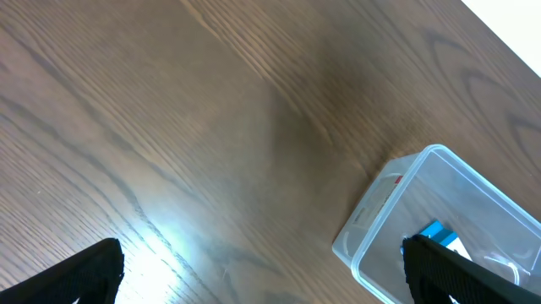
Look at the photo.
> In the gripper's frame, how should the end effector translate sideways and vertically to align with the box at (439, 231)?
Move 9.8 inches to the right and 8.4 inches down.
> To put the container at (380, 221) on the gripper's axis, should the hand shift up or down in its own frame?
The gripper should go down.
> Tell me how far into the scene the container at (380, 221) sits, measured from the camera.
Roughly 11.7 inches from the viewpoint.
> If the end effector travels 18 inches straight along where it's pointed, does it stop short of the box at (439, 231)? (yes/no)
no
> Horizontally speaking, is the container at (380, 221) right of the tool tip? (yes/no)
yes
